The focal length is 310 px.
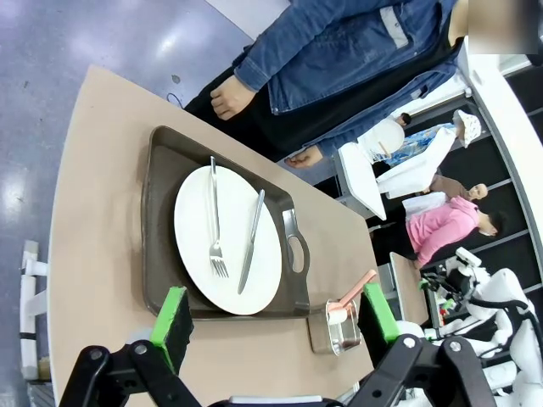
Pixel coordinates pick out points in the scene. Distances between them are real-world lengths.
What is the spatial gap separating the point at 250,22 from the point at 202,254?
354.8 centimetres

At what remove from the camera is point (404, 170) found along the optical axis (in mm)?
1806

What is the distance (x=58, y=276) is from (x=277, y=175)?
559 mm

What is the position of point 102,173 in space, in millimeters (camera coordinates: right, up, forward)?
(-219, 45, 358)

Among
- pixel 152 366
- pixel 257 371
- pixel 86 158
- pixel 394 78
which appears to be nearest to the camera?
pixel 152 366

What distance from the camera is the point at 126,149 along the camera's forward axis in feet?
1.319

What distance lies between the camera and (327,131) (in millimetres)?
716

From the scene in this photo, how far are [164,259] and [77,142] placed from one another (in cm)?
19.5

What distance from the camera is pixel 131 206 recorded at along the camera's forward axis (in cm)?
38.2

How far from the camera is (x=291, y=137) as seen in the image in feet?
2.368

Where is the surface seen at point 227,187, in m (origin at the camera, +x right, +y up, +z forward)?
(-0.076, 0.036, 0.541)

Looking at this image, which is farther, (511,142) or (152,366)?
(511,142)

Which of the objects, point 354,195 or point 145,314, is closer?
point 145,314

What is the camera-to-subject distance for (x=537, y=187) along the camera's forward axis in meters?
3.008

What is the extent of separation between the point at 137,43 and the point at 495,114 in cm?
458.2

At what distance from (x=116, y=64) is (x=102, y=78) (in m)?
1.554

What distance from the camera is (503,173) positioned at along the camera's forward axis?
349.9 cm

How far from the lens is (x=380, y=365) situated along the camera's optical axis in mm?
84

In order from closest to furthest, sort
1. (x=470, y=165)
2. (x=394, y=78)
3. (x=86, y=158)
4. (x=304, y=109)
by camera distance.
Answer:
(x=86, y=158) → (x=394, y=78) → (x=304, y=109) → (x=470, y=165)

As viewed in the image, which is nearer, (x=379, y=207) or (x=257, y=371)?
(x=257, y=371)

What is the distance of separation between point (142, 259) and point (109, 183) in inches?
4.26

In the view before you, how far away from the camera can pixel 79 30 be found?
4.588 feet

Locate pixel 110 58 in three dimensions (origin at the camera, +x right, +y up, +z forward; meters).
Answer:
(-0.992, 0.928, 1.573)
